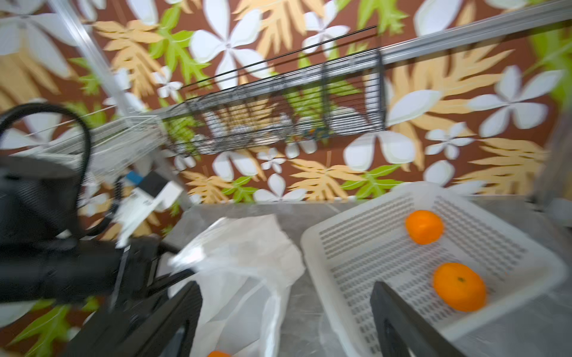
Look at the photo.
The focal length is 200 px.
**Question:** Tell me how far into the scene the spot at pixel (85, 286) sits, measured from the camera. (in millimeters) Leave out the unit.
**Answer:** 200

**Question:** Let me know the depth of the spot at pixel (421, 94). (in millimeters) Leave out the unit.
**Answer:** 473

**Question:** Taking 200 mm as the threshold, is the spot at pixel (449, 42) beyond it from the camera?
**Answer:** Yes.

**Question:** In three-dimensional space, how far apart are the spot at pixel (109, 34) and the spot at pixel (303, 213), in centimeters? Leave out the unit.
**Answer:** 79.1

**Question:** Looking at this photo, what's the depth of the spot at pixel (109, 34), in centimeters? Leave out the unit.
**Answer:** 60.5

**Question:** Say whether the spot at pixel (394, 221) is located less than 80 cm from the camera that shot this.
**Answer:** Yes.

